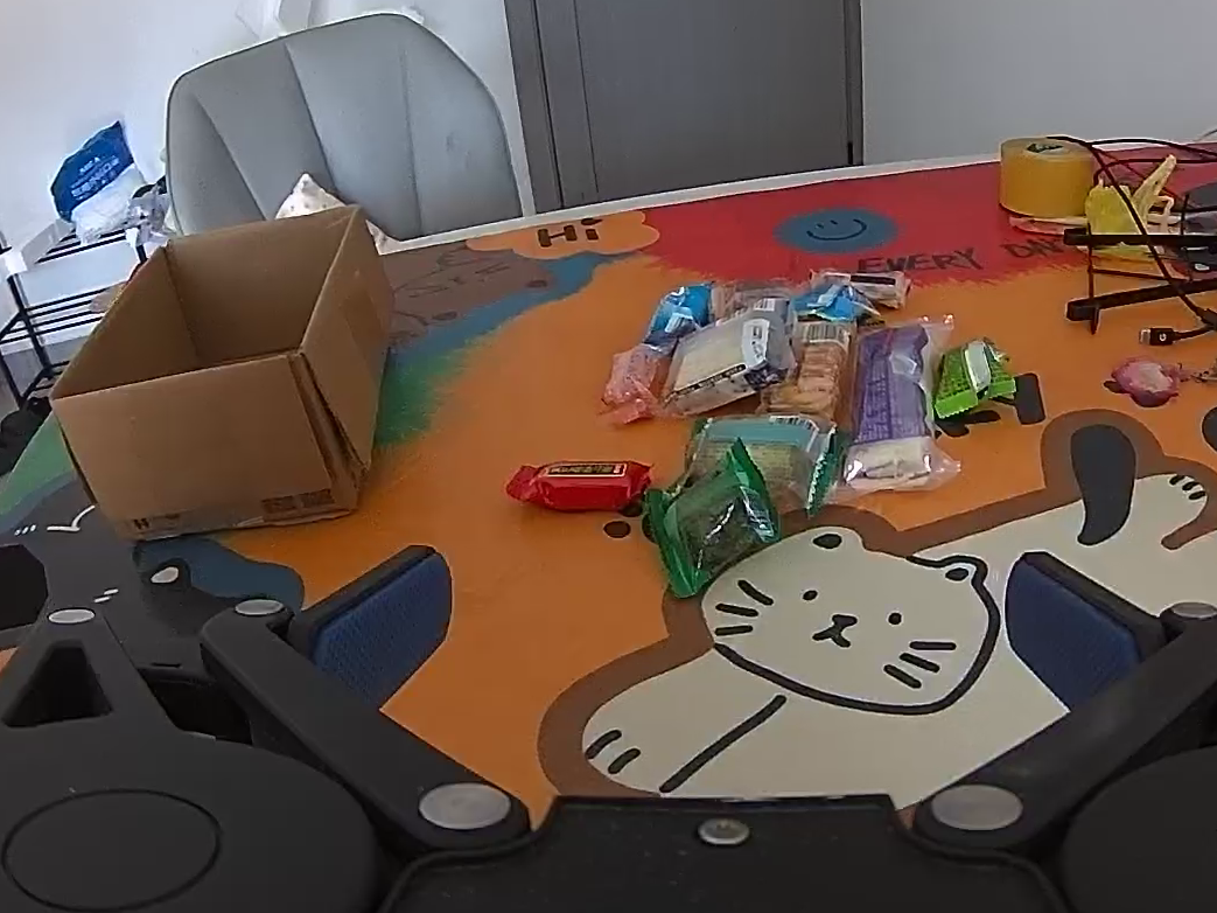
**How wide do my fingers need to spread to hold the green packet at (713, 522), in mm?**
52 millimetres

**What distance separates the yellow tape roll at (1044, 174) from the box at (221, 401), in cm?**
59 centimetres

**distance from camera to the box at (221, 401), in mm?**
355 millimetres

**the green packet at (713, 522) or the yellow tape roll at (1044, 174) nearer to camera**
The green packet

